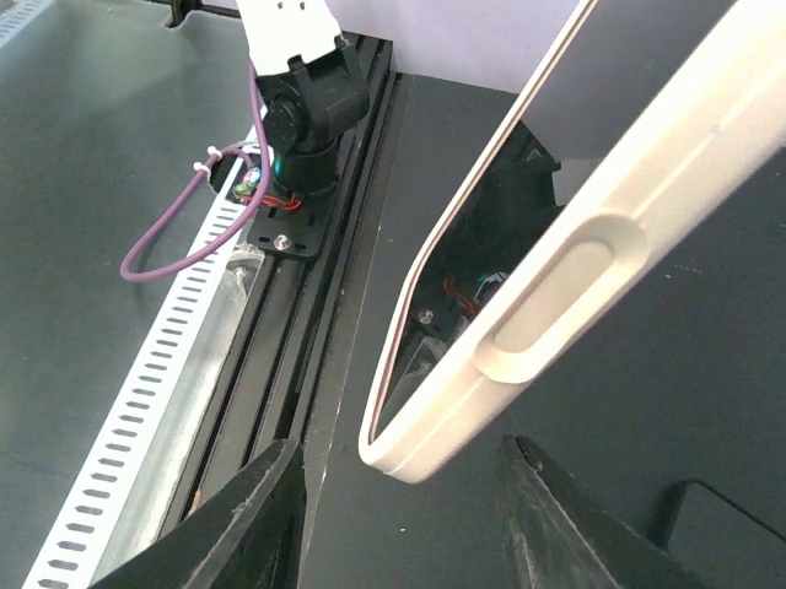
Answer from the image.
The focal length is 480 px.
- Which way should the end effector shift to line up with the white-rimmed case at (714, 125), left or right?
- right
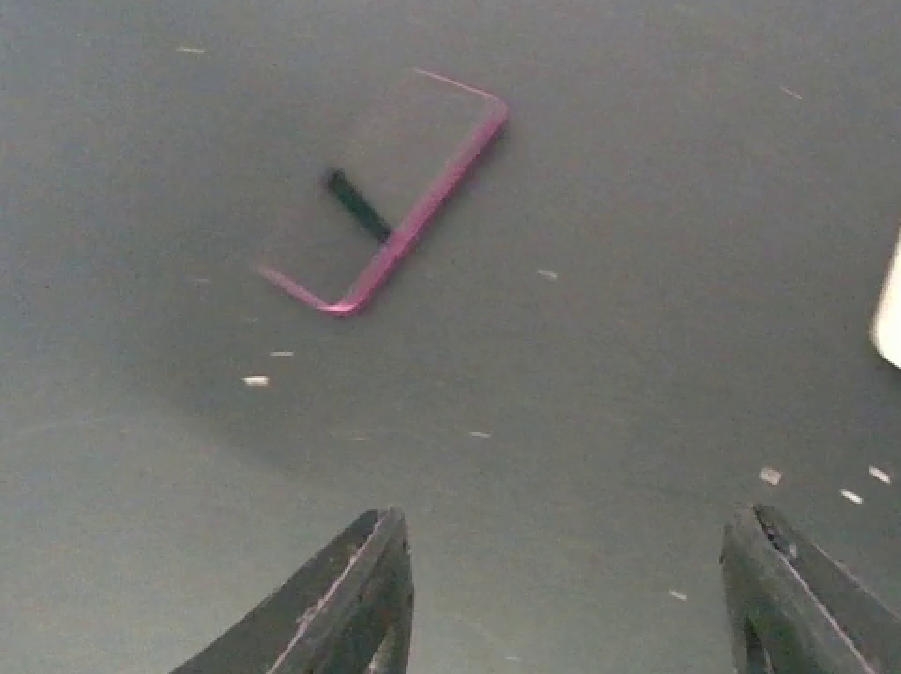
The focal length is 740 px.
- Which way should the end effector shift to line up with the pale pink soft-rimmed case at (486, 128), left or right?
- left
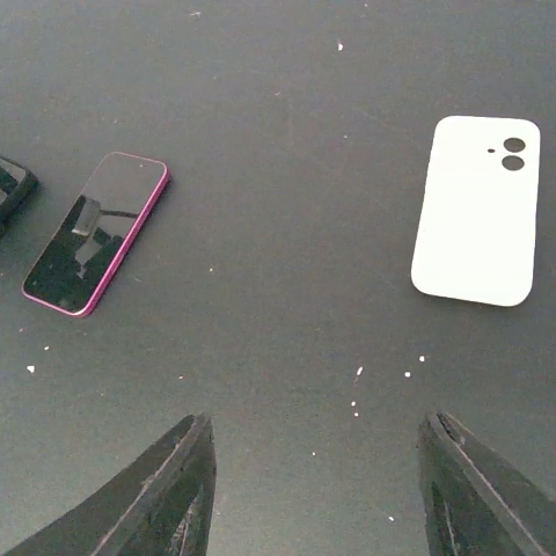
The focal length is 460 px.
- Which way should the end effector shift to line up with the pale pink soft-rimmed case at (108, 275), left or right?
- left
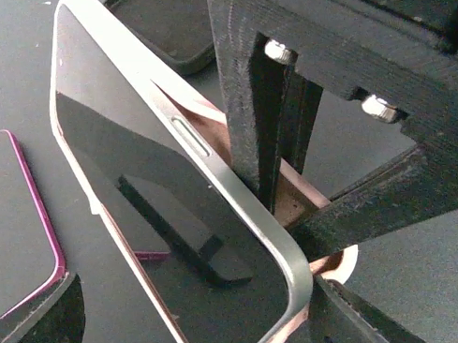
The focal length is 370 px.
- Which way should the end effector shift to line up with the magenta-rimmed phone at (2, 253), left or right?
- left
